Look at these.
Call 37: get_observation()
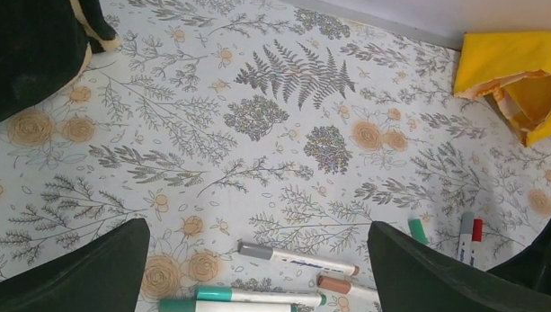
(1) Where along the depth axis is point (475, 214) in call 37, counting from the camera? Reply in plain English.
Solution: Around 475mm.
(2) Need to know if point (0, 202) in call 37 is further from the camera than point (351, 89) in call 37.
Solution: no
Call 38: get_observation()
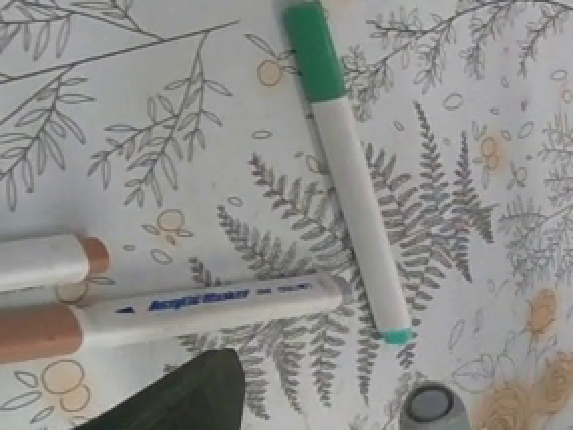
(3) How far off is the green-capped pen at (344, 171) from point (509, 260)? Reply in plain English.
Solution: 105mm
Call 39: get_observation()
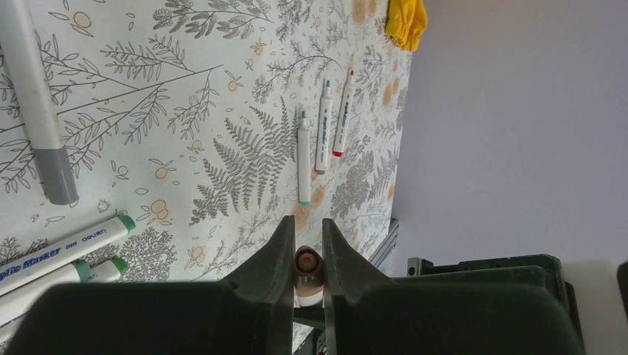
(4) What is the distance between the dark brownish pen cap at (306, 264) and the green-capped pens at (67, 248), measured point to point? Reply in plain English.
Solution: About 143mm.
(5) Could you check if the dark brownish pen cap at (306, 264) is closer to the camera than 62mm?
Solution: no
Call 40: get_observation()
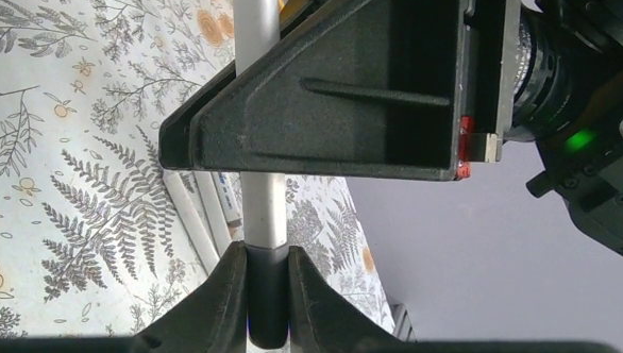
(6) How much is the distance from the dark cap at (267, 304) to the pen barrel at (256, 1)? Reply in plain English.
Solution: I get 77mm.
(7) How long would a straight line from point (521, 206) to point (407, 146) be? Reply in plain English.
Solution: They're about 619mm apart.
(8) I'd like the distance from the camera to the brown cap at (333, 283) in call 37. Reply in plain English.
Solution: The camera is 368mm from the brown cap at (333, 283) in call 37.
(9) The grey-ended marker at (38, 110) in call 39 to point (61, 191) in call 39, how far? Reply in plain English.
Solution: Around 41mm, point to point.
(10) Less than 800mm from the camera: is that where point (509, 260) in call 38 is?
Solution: yes
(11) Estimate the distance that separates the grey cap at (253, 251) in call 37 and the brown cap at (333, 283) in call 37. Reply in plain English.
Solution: 85mm or so.
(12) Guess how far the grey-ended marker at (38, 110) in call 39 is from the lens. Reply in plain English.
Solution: It's roughly 146mm from the lens.
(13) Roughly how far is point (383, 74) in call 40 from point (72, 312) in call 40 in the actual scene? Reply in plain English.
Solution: My estimate is 212mm.
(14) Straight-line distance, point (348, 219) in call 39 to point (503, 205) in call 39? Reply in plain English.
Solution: 372mm or so.
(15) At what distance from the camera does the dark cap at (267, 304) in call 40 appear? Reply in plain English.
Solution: I'd say 122mm.
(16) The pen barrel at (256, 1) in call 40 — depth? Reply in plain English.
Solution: Around 110mm.
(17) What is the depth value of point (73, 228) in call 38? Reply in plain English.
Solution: Approximately 250mm.
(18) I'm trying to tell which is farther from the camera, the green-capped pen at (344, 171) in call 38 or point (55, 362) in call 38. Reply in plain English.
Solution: That would be the green-capped pen at (344, 171) in call 38.
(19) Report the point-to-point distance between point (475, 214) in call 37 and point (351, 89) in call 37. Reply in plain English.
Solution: Just about 217mm.
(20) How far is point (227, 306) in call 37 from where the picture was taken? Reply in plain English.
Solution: Somewhere near 328mm.
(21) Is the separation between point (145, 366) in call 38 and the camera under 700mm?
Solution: yes
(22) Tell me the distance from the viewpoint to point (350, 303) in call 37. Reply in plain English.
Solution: 375mm, roughly.
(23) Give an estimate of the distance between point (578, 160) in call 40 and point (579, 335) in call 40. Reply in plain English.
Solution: 622mm
